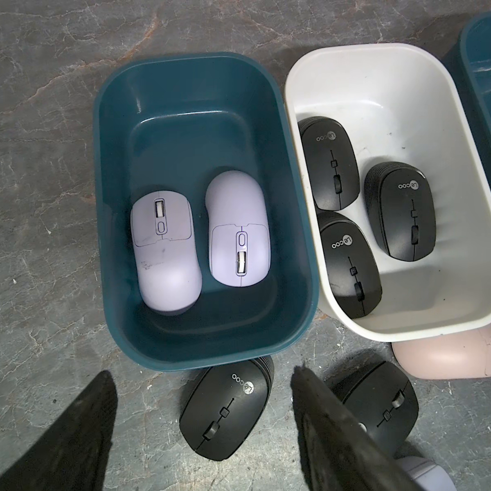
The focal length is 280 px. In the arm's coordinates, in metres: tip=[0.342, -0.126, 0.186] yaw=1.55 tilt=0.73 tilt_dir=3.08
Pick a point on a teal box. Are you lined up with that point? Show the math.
Teal box: at (106, 204)
Going straight down, the gripper lands at: (198, 346)
Gap right in the image ~ -0.076 m
Gap up in the image ~ 0.105 m
Image right, in the arm's axes = (cos(yaw), sin(yaw)) = (cos(1.55), sin(1.55)) = (0.021, 1.000)
Image up, in the arm's axes = (-sin(yaw), cos(yaw)) = (-1.000, 0.021)
Move = gap right * image right + gap up * image up = -0.076 * (0.021, 1.000) + 0.105 * (-1.000, 0.021) = (-0.107, -0.074) m
New position = tip + move = (0.342, -0.126) + (-0.107, -0.074) = (0.235, -0.200) m
Distance to move = sqrt((-0.107)**2 + (-0.074)**2) = 0.130 m
Lined up (within 0.02 m)? 0.130 >= 0.02, so no
